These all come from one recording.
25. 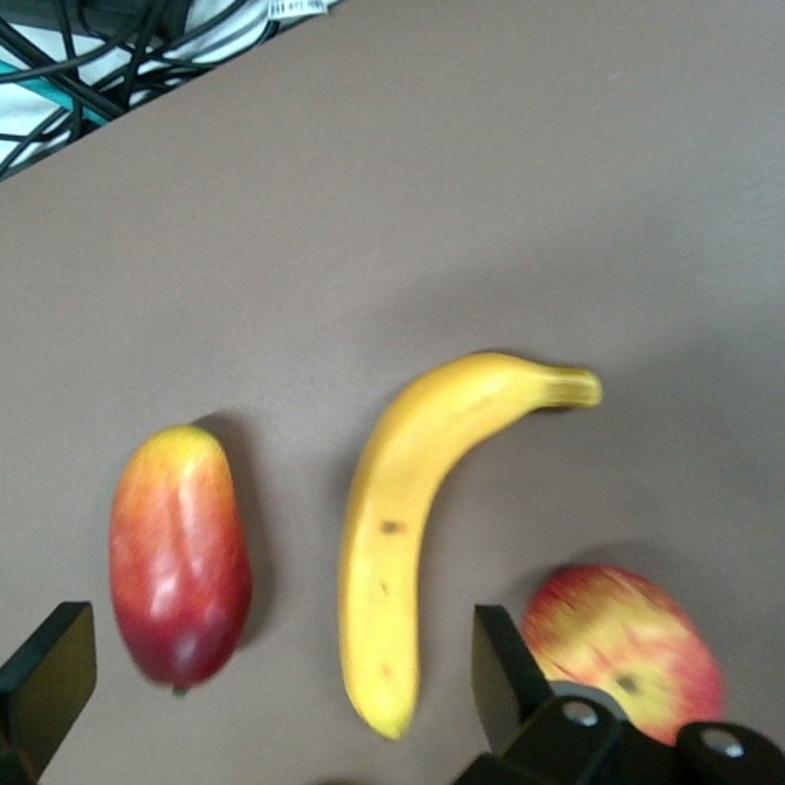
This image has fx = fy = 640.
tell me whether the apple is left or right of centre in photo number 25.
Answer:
Right.
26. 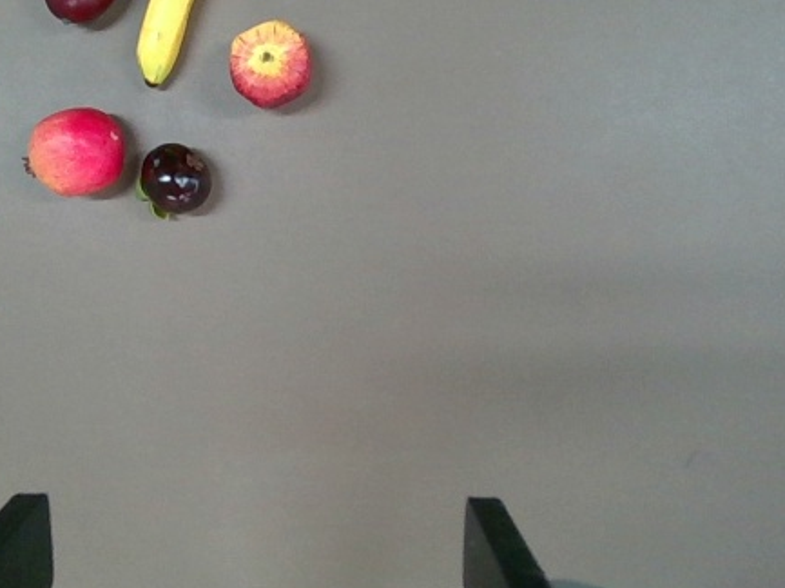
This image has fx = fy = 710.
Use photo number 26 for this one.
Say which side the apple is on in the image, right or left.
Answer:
Left.
